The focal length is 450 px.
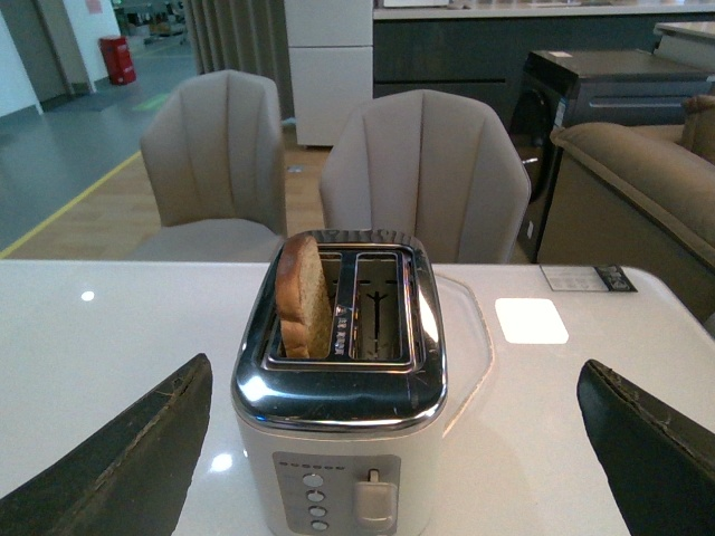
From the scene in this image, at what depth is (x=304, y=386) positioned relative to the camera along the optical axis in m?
0.292

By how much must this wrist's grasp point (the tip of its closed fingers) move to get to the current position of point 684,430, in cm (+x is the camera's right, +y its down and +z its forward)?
(4.8, 0.4, -2.6)

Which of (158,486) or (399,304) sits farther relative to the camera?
(399,304)

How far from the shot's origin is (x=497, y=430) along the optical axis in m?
0.484

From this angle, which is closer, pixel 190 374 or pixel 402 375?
pixel 190 374

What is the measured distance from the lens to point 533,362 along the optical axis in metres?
0.570

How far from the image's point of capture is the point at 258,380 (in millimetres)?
298

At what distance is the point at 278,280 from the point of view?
0.332m

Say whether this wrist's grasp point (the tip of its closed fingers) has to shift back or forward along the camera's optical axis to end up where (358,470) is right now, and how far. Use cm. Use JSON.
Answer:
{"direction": "forward", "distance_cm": 18.4}

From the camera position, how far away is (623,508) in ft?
0.280

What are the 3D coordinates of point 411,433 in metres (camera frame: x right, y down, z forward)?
(0.034, 0.100, 0.275)

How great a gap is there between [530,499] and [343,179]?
0.776 m

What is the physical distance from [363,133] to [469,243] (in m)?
0.388

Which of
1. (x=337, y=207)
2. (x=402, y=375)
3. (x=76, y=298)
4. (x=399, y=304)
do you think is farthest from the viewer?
(x=337, y=207)

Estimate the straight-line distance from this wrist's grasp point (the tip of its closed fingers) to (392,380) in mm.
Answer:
200

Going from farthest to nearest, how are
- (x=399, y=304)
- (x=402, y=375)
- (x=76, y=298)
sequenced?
1. (x=76, y=298)
2. (x=399, y=304)
3. (x=402, y=375)

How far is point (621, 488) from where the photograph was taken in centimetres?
8.6

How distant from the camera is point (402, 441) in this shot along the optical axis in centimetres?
27.6

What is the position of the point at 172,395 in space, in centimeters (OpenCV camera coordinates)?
(-3.5, 2.3, 8.3)

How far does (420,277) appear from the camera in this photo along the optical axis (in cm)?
39.7

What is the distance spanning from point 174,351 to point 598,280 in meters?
0.655

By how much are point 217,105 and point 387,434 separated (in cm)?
133.0

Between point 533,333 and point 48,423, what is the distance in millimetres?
614

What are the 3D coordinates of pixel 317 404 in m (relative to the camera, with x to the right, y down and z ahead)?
(-0.025, 0.083, 0.280)

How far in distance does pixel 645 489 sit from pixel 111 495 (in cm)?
9.0

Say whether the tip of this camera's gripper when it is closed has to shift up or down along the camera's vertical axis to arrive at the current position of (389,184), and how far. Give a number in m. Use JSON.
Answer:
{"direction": "up", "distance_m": 0.242}

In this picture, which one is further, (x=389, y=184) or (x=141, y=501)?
(x=389, y=184)
